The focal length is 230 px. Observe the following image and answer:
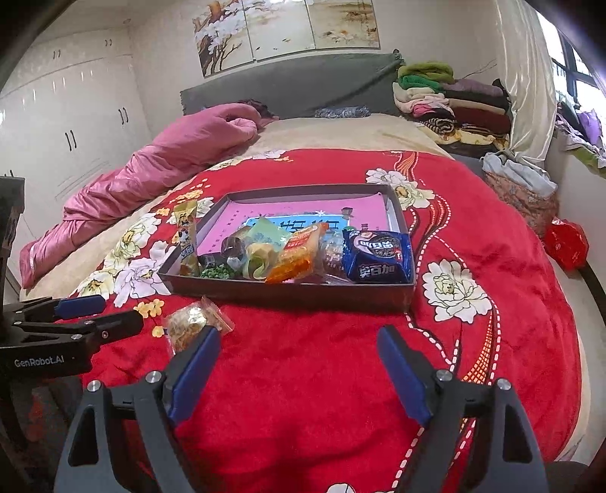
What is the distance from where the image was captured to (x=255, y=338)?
214mm

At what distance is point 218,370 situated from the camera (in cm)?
19.1

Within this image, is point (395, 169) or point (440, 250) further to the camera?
point (395, 169)

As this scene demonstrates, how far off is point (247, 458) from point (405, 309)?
0.197 m

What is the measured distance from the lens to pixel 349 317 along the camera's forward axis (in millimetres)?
215

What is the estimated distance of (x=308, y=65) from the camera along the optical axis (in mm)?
1494

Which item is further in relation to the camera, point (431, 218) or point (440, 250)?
point (431, 218)

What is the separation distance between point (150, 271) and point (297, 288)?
0.258 metres

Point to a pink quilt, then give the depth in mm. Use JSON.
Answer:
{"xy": [152, 171], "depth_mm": 651}

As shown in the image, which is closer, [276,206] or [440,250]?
[440,250]

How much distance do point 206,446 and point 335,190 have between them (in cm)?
39.3

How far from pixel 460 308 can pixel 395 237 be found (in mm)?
103

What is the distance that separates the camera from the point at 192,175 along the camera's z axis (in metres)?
0.782

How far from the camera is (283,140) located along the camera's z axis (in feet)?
3.053

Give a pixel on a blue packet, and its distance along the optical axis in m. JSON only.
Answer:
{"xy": [379, 254], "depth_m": 0.205}

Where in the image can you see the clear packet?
[193, 322]

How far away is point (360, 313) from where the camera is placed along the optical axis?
216 mm

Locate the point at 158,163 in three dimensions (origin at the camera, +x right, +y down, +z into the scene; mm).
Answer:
(-509, -366, 664)

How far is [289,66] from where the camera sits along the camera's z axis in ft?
5.010

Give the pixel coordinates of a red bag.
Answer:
(566, 243)

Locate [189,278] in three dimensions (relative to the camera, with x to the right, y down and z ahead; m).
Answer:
(-0.127, 0.015, 0.246)
